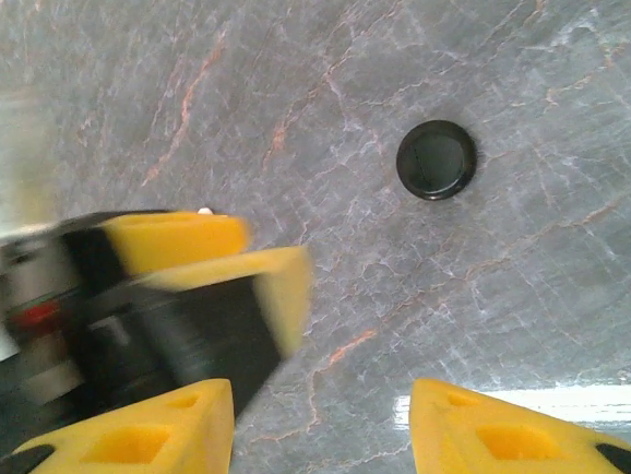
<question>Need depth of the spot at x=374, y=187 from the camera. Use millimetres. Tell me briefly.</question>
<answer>Depth: 302 millimeters.</answer>
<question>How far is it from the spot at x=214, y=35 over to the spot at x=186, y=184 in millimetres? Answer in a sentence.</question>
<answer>My estimate is 135 millimeters.</answer>
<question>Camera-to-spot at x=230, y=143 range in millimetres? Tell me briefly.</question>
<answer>Close to 371 millimeters.</answer>
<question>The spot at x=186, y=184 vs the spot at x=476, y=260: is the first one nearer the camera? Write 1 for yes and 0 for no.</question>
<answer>0</answer>
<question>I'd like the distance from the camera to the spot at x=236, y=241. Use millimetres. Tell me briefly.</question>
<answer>208 millimeters from the camera.</answer>
